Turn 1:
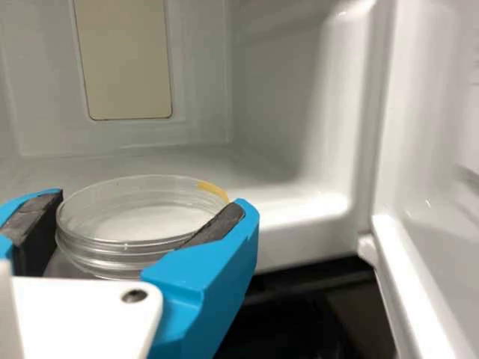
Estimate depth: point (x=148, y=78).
37.8 centimetres
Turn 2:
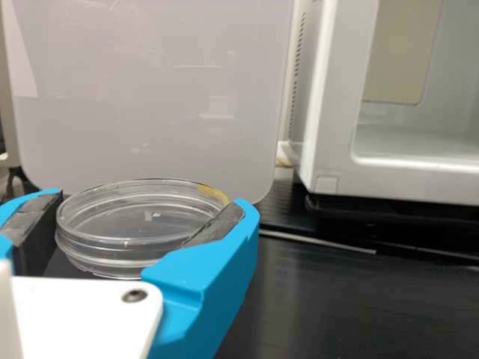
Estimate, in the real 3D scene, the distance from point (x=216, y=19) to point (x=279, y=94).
8.5 centimetres
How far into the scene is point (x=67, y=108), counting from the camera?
33.9 centimetres
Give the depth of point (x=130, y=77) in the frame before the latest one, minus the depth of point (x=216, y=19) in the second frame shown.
7.6 centimetres
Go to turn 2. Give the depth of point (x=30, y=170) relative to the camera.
36.4 centimetres
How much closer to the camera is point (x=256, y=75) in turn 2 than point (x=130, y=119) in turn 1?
8.1 centimetres
